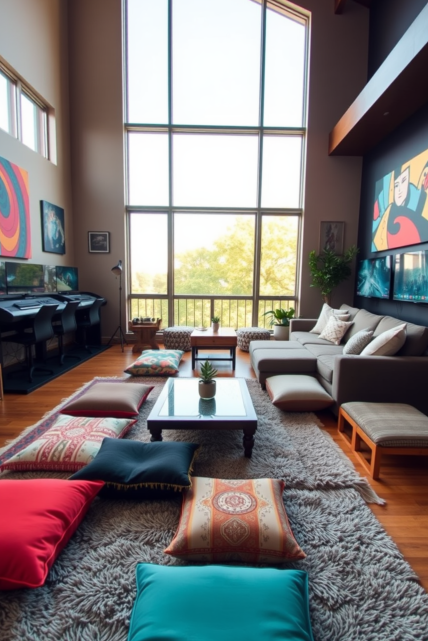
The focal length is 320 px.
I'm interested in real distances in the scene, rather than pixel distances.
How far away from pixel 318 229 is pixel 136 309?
3656 mm

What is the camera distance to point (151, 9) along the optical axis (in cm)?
532

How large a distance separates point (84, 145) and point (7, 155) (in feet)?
6.43

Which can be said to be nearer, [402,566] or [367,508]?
[402,566]

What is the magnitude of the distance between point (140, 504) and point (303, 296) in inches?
190

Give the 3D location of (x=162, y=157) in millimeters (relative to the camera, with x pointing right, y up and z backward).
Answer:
(-911, 2895, -5640)

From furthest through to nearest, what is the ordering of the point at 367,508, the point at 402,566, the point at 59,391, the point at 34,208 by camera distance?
the point at 34,208 → the point at 59,391 → the point at 367,508 → the point at 402,566

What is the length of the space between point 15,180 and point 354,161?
17.1ft

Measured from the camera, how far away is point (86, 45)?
17.5ft

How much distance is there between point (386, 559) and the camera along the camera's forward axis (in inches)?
54.2

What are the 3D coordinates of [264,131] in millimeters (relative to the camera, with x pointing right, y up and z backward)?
(893, 3299, -5513)

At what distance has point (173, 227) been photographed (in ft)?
18.9

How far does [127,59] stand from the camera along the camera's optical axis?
5.47 metres

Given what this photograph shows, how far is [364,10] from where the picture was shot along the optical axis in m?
5.13

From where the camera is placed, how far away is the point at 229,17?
17.5 ft

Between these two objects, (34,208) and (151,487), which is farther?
(34,208)

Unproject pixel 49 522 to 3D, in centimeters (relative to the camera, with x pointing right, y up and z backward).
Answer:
(-68, -84, -133)

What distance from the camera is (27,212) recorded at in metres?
4.31

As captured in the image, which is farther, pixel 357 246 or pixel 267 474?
pixel 357 246

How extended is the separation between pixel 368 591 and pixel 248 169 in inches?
229

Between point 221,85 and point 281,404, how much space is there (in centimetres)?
551

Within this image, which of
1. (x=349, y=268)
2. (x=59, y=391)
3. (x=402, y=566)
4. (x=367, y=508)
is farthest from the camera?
(x=349, y=268)

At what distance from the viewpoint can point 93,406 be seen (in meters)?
2.57
